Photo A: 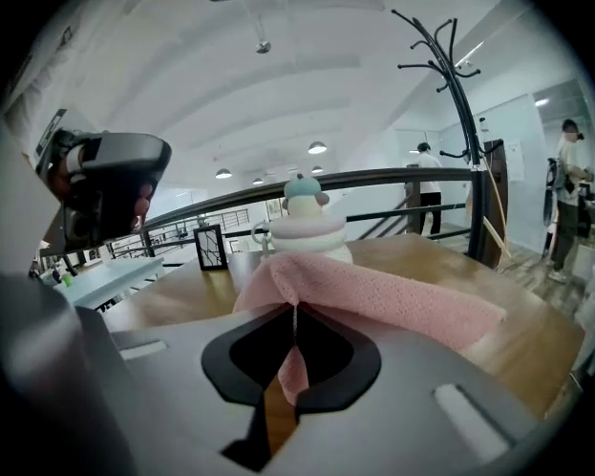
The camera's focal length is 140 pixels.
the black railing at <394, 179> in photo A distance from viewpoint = 0.62m
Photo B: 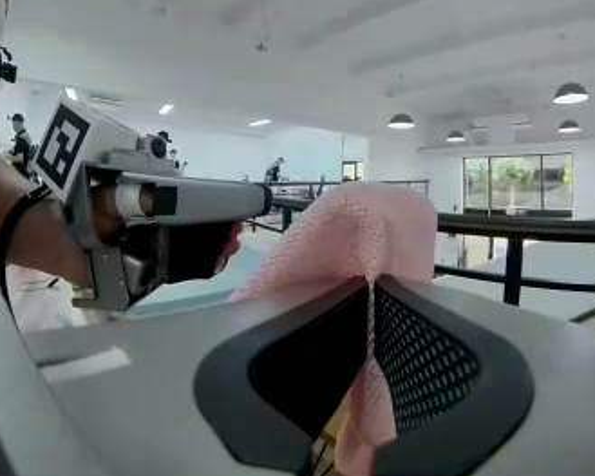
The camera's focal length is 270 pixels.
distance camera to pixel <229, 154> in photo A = 4.84m
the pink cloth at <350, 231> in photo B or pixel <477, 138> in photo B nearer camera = the pink cloth at <350, 231> in photo B
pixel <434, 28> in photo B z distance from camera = 2.97m
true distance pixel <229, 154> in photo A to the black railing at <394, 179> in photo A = 6.06m
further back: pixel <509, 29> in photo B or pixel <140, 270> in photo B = pixel <509, 29> in photo B
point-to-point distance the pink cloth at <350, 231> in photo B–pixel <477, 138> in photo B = 7.04m
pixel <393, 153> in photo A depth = 2.52m
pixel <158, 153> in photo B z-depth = 0.25m
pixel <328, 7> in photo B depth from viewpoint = 3.11m
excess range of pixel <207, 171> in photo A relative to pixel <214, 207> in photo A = 4.23m
